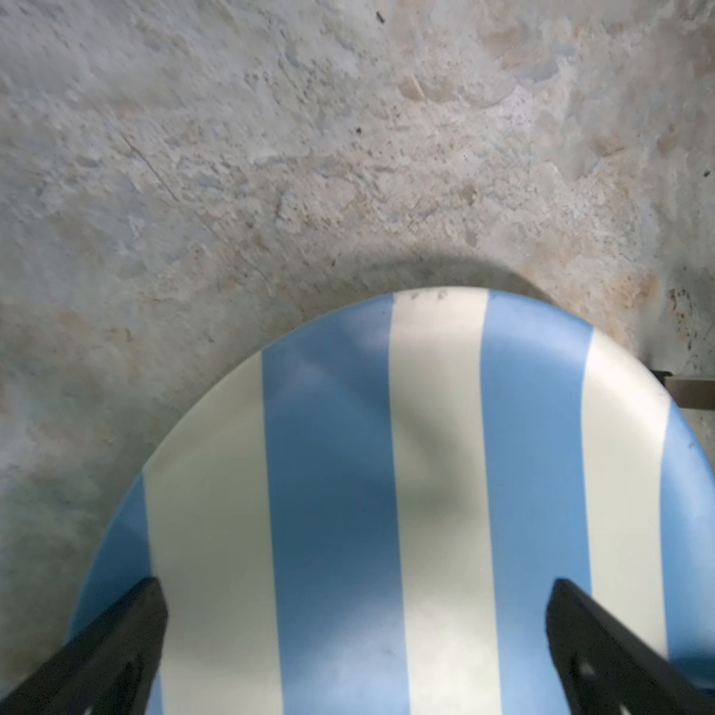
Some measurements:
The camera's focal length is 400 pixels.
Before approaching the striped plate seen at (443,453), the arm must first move 0.028 m to the right and 0.012 m up.
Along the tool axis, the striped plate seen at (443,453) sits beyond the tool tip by 0.036 m.
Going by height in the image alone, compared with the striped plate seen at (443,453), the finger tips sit lower.
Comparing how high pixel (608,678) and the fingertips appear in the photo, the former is lower.
